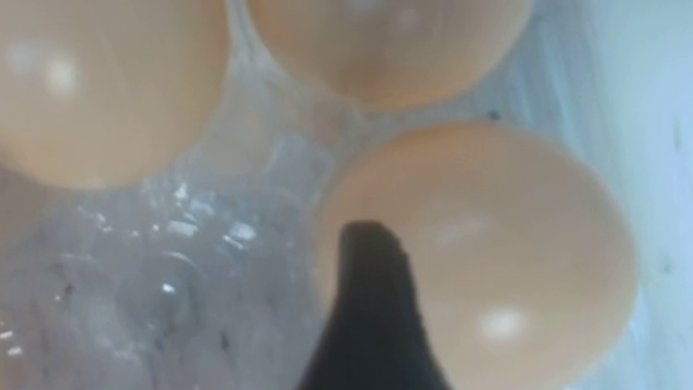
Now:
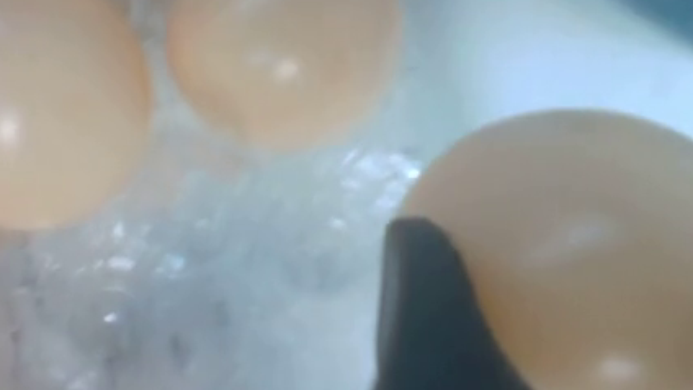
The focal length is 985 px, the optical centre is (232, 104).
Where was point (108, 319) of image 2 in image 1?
[166, 288]
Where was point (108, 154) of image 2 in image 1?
[179, 103]
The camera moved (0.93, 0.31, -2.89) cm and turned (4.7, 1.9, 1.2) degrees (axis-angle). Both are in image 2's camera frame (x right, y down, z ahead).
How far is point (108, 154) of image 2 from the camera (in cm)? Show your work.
Match in image 1: (179, 103)
Lens distortion: small
Corrected for the turn = (179, 103) rotated by (-4.7, -1.9, -1.2) degrees = (147, 186)
Shift in x = 147 - 108 = 39 px
Pixels from centre = 147 - 232 = -85 px
Depth = (focal length * move right - pixels from centre * move ahead) / shift = (985 * 0.93 - (-85) * (-2.89)) / 39 = (916.05 - 245.65) / 39 = 670.4 / 39 = 17.2 cm
